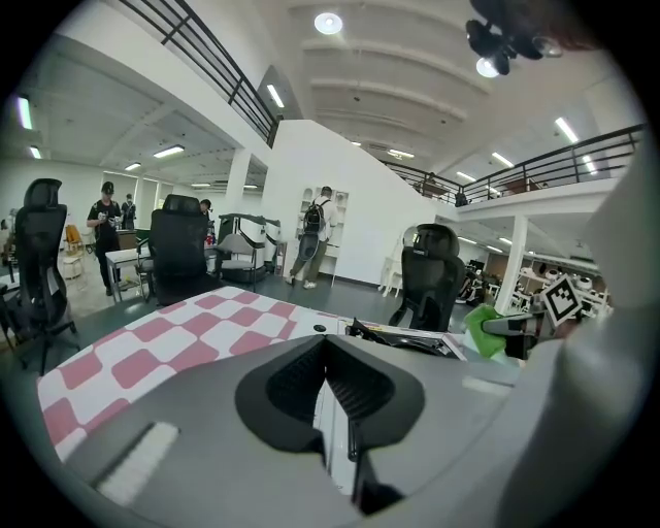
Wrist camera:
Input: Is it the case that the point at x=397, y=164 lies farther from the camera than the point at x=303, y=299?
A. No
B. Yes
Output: B
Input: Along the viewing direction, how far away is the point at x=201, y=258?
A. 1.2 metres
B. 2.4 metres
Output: A
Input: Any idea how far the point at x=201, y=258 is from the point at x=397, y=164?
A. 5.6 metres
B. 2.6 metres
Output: A
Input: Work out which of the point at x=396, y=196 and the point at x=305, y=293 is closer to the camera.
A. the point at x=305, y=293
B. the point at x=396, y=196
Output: A
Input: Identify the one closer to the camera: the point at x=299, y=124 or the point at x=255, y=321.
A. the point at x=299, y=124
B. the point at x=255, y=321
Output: B
